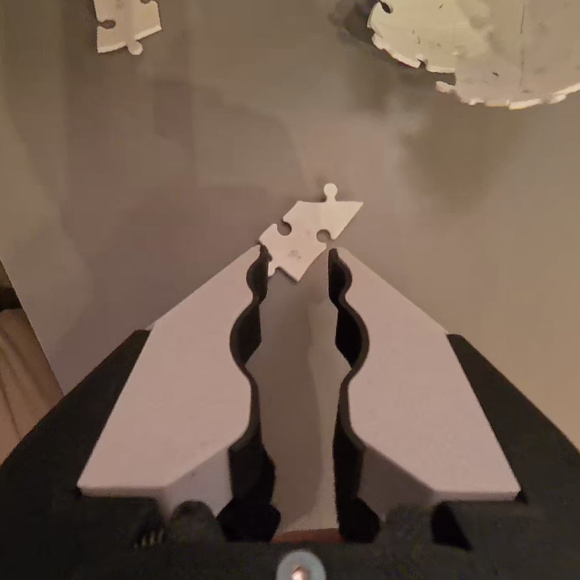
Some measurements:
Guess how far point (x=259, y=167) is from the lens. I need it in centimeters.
About 17.1 centimetres.

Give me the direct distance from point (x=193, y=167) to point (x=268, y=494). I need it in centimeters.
They're about 13.1 centimetres apart.

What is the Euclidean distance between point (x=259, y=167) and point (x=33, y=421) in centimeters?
Roughly 14.6 centimetres in a straight line.

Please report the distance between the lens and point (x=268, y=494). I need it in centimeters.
Its depth is about 15.8 centimetres.

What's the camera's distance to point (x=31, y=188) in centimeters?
It's roughly 16.5 centimetres from the lens.

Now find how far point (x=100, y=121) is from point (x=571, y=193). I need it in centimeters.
It's about 19.9 centimetres.

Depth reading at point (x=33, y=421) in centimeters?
Looks like 18.3 centimetres.

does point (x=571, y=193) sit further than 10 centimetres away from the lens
yes

